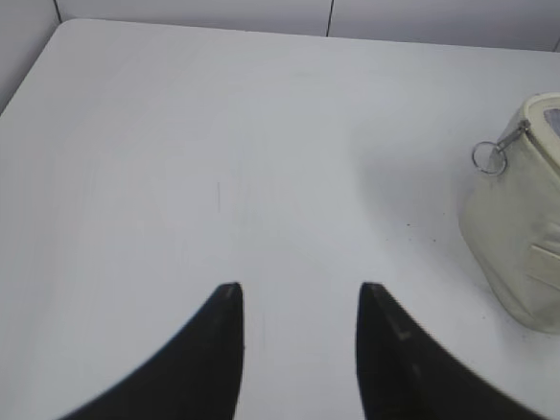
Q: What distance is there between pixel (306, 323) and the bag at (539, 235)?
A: Around 18.8 cm
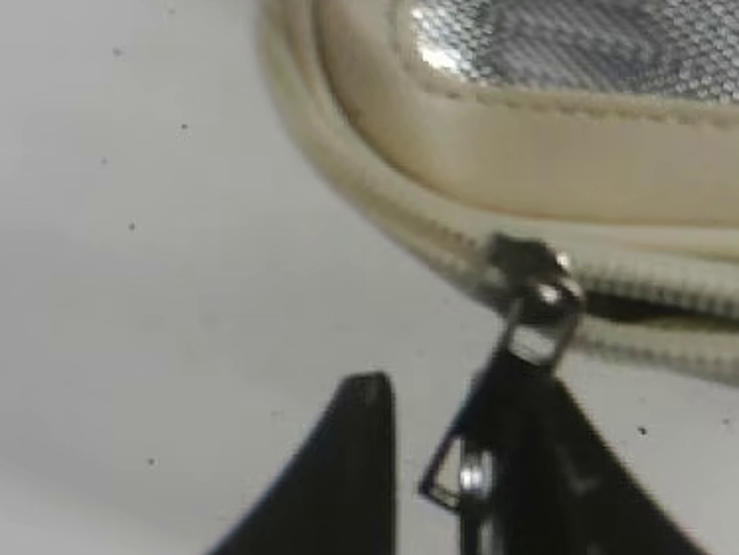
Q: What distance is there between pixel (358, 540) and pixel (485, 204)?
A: Around 3.3 cm
